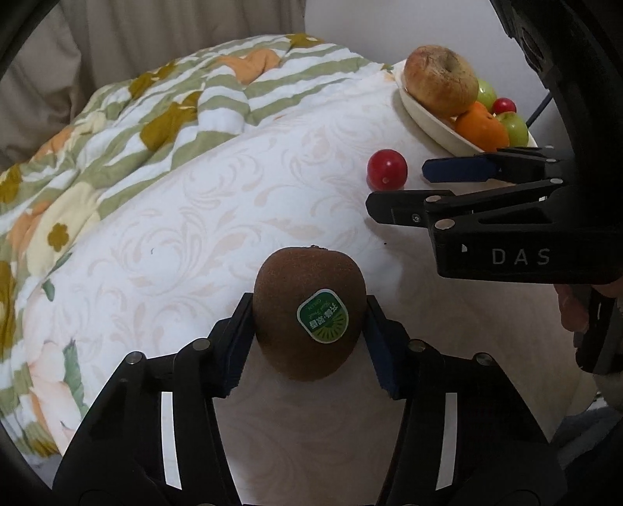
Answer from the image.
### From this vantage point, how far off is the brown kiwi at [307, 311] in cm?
8.8

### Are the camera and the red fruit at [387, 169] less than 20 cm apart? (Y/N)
Y

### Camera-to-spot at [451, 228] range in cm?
7.0

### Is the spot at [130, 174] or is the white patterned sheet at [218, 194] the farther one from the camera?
spot at [130, 174]

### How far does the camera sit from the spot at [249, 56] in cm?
62.1

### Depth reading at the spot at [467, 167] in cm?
13.7

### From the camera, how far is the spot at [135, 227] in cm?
14.6

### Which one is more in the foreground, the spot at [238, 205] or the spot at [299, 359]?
spot at [299, 359]

